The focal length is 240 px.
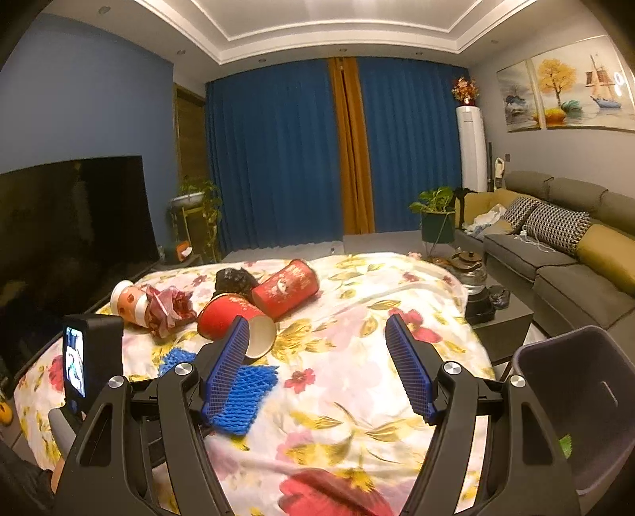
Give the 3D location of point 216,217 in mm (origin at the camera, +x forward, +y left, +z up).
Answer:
(2089, 913, 381)

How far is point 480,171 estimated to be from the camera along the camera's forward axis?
2.391m

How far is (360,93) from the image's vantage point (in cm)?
250.4

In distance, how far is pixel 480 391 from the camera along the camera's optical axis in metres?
0.061

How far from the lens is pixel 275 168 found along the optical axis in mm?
2879

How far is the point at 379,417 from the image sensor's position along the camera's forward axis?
15.5cm

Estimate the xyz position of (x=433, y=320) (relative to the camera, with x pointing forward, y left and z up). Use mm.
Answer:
(271, -144, -75)

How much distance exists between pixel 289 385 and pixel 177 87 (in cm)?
299.4

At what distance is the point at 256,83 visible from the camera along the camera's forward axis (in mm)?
2507

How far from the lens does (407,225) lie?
2991 millimetres

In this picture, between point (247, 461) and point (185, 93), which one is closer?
point (247, 461)

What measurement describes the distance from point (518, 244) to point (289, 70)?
3.132 meters

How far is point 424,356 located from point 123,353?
1.266 feet

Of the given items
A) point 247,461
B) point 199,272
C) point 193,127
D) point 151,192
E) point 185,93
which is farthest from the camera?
point 193,127

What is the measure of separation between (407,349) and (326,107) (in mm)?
3159

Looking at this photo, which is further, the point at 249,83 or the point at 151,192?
the point at 249,83

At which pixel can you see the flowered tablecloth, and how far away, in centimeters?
(357,397), 17.7 centimeters

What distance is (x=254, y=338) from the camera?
249mm
